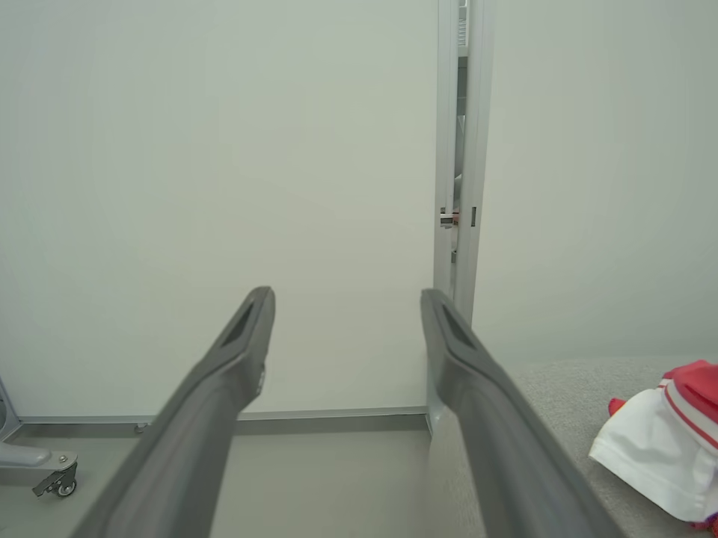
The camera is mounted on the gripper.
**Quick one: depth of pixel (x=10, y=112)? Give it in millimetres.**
The depth is 571 millimetres.

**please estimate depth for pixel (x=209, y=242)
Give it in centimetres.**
It's 66.2 centimetres away.

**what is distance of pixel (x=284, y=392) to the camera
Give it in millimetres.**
770 millimetres, roughly.

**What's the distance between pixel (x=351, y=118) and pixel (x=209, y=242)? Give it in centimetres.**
roughly 33.8 centimetres

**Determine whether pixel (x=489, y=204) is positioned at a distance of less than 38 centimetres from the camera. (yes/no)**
No.

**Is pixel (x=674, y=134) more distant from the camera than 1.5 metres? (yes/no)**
No.

